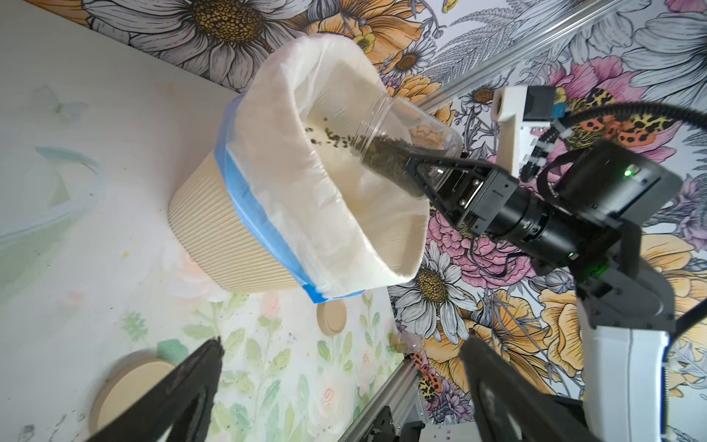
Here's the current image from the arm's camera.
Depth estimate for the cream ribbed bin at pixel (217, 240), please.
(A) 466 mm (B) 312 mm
B
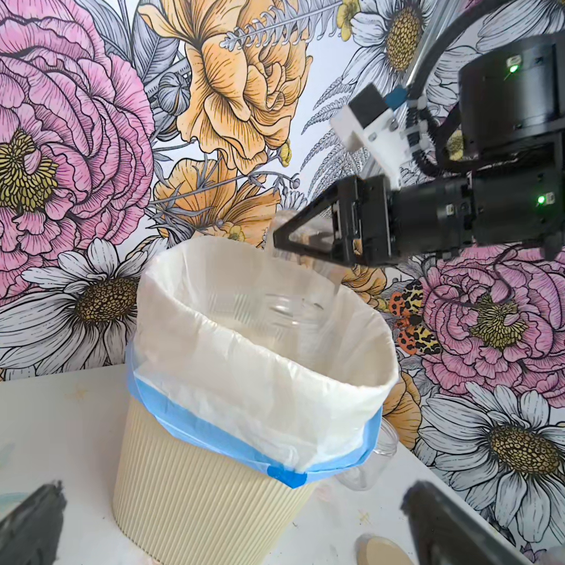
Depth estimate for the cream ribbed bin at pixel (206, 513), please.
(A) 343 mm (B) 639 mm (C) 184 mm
A
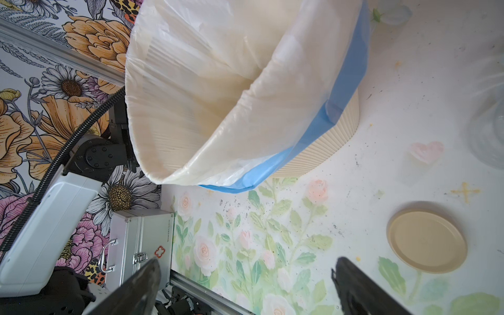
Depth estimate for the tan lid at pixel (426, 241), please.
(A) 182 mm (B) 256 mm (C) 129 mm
B
